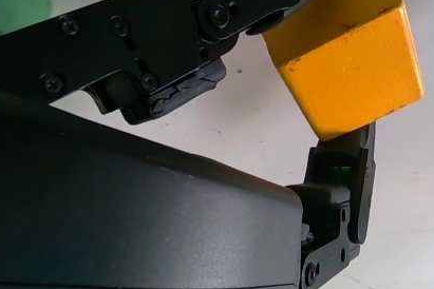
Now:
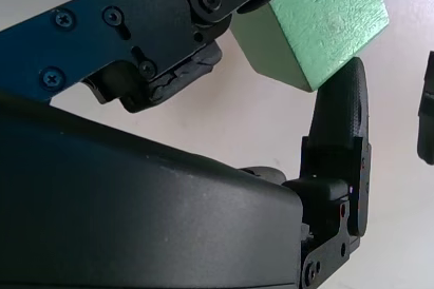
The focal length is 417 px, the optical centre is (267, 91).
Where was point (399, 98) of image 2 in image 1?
out of view
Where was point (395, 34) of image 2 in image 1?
out of view
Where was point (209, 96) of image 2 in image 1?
[252, 111]
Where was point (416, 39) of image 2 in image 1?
out of view
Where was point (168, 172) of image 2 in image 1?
on the gripper
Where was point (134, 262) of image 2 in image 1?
on the gripper
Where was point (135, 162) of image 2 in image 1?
on the gripper
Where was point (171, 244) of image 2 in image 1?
on the gripper
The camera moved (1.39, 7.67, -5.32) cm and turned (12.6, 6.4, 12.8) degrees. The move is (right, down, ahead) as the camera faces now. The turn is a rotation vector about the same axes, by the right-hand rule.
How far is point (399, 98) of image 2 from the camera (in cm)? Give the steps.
Same point in image 1: out of view, so can't triangulate
Depth by eye ≈ 42.0 cm
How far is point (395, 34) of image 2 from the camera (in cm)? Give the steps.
Same point in image 1: out of view, so can't triangulate
Depth by eye ≈ 38.1 cm
